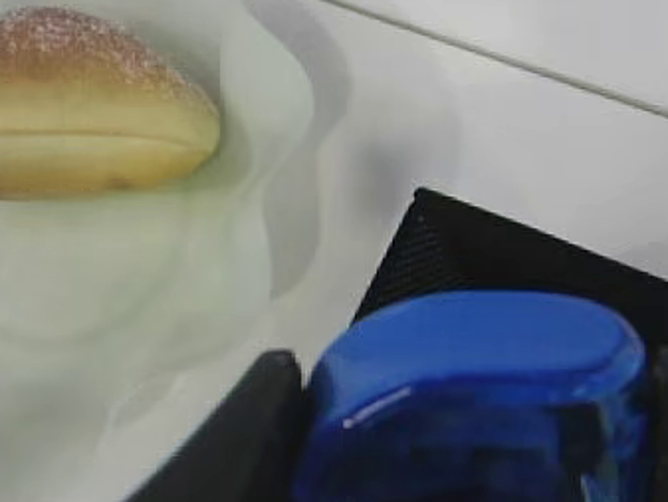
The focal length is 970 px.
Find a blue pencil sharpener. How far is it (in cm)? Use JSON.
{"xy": [476, 467], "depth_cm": 10.1}
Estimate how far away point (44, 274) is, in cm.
36.6
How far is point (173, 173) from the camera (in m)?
0.345
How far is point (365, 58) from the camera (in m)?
0.386
